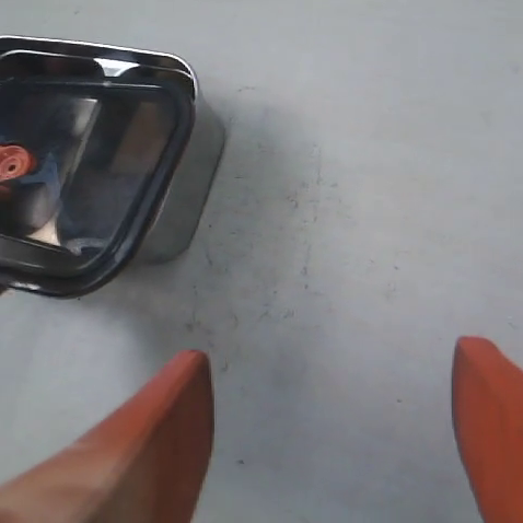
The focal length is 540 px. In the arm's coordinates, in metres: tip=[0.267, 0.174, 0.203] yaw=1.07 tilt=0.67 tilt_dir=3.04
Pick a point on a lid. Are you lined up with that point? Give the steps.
Lid: pixel (81, 153)
Spot straight below the gripper: (429, 386)
Error right in the image ≈ -0.207 m
Error up in the image ≈ 0.140 m
Image right, in the arm's axes = (cos(yaw), sin(yaw)) = (cos(1.07), sin(1.07)) = (0.480, 0.877)
Image up, in the arm's axes = (-sin(yaw), cos(yaw)) = (-0.877, 0.480)
Move = error right * image right + error up * image up = -0.207 * (0.480, 0.877) + 0.140 * (-0.877, 0.480) = (-0.222, -0.114) m
Goal = tip + move = (0.267, 0.174) + (-0.222, -0.114) = (0.045, 0.060) m
Distance to move = sqrt((-0.222)^2 + (-0.114)^2) = 0.250 m
Lined up (within 0.02 m)? 0.250 >= 0.02, so no
